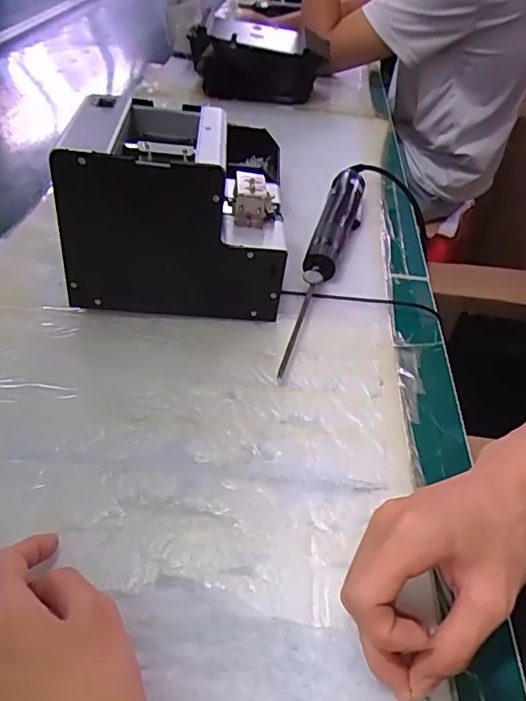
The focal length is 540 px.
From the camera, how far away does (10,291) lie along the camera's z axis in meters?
0.490

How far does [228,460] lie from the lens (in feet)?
1.226

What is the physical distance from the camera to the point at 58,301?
493mm

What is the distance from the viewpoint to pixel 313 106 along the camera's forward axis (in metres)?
0.947

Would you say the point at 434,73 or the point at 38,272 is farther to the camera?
the point at 434,73

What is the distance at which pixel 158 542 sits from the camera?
32.3cm

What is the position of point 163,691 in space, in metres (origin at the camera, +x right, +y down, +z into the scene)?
(-0.049, 0.167, 0.266)

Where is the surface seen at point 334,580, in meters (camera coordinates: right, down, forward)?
(0.041, 0.133, 0.314)

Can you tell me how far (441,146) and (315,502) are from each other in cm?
101.0

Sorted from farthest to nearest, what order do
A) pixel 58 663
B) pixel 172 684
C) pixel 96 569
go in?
1. pixel 96 569
2. pixel 172 684
3. pixel 58 663

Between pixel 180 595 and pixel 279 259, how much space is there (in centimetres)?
26.3

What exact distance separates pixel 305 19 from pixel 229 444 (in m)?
0.984

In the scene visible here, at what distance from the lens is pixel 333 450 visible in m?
0.388

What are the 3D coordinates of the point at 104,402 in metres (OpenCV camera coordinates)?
(-0.117, 0.038, 0.401)

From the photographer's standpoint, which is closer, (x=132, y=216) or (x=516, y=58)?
(x=132, y=216)

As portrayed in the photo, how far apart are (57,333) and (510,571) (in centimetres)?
36.9

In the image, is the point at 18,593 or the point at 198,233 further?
the point at 198,233

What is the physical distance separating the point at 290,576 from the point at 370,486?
0.086 m

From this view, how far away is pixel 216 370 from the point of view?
43.7 centimetres

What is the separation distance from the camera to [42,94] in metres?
1.490

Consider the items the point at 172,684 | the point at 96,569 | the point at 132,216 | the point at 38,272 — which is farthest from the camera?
the point at 38,272

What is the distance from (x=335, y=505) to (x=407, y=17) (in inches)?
35.58

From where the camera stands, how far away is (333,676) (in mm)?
278
